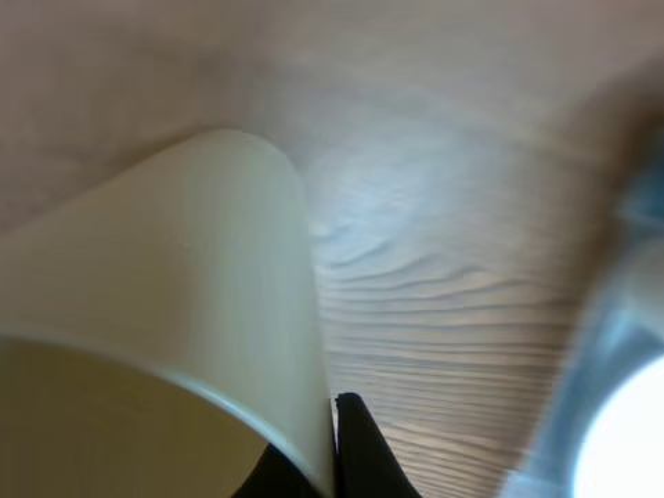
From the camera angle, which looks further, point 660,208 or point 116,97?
point 660,208

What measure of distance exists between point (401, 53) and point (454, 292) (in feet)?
0.517

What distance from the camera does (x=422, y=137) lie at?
28.4 cm

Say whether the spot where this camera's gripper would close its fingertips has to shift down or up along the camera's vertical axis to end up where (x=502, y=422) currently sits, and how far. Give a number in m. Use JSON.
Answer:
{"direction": "down", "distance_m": 0.094}

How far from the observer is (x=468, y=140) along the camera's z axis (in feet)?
0.948

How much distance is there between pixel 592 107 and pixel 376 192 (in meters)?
0.158

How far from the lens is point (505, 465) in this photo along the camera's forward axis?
1.100 feet

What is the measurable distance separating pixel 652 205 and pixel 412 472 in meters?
0.252

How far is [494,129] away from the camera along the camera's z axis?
0.290 meters

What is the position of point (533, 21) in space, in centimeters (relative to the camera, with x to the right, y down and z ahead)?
(12.7, -14.4, 28.2)

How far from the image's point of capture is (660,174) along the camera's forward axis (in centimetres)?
30.2

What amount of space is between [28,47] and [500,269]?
1.027 ft

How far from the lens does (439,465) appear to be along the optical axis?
1.070 feet

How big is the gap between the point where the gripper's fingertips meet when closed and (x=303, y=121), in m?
0.209

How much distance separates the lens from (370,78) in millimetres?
273

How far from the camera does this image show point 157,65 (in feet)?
0.832

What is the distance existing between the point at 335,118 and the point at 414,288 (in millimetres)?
121

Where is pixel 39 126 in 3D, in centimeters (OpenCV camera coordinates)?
(-16.3, -6.8, 24.9)

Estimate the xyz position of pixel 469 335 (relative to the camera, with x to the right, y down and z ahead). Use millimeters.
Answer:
(96, 60, 313)

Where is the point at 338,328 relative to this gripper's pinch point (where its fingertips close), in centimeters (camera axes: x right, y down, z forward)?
(0.5, 1.8, 20.1)

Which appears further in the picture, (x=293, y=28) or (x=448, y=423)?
(x=448, y=423)

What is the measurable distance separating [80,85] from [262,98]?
10.0 cm

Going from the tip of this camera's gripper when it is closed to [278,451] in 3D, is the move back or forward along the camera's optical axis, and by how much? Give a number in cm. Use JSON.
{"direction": "back", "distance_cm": 2.9}

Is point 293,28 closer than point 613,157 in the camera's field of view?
Yes

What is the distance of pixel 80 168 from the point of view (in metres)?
0.256
